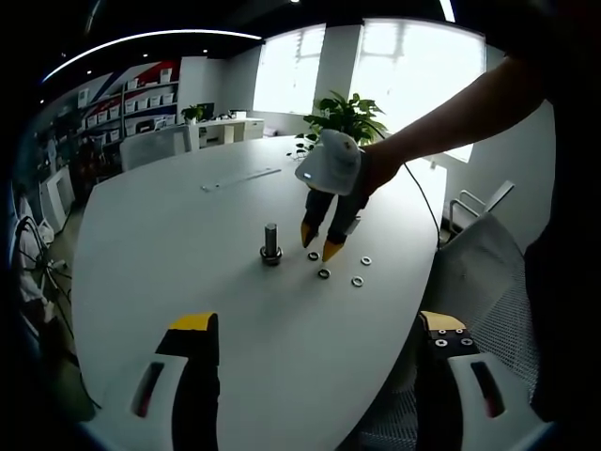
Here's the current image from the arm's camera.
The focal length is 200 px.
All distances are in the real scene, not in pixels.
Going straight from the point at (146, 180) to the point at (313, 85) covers 3115 millimeters.
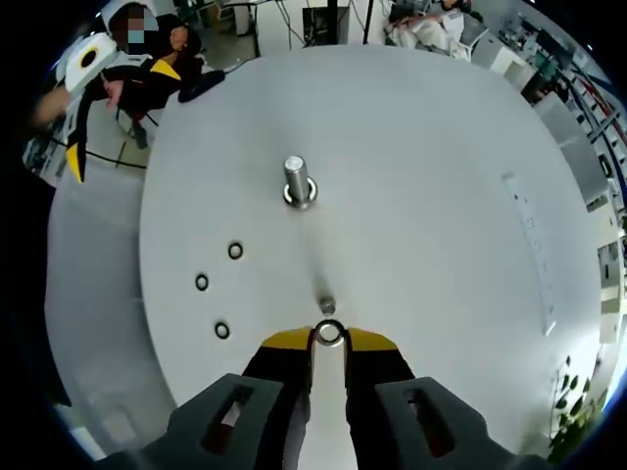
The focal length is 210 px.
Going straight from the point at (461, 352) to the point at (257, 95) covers 465 millimeters.
